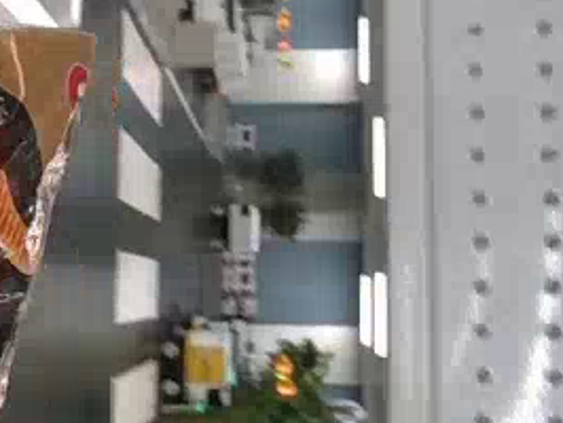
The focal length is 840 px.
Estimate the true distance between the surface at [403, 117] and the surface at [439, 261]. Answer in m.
Just about 0.055m.
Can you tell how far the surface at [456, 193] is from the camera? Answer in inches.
Somewhere near 12.5in.
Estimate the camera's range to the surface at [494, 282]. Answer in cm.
It's about 31.5cm away.
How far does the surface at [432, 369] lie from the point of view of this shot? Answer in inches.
Close to 12.2in.
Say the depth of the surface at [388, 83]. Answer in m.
0.322m.
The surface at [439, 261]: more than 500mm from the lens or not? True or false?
false
